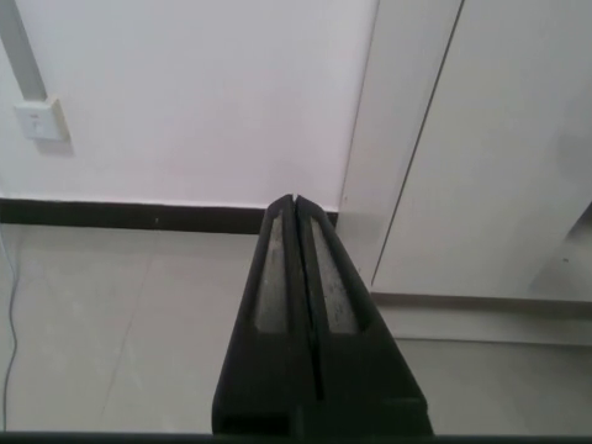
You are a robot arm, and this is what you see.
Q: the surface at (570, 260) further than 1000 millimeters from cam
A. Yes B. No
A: B
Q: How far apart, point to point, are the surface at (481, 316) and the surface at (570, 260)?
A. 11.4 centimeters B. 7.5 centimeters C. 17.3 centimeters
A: C
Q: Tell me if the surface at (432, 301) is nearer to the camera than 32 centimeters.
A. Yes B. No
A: B
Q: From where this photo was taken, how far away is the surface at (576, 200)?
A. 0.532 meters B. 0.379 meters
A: A
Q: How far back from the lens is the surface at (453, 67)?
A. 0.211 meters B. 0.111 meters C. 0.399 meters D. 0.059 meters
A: C
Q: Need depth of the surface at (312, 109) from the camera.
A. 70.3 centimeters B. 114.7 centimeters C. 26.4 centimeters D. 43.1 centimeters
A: A
